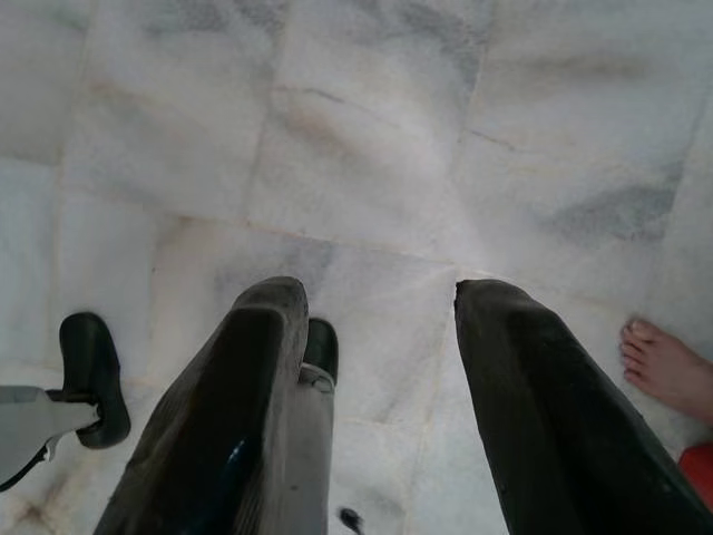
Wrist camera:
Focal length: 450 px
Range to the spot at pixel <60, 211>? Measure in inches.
26.3
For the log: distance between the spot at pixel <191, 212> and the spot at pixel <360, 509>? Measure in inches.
20.3
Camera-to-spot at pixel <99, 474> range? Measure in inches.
26.9
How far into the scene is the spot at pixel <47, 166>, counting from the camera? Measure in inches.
26.2
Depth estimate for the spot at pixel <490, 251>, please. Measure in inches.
26.3
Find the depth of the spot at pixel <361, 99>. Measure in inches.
26.0
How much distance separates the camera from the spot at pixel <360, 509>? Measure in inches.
26.9
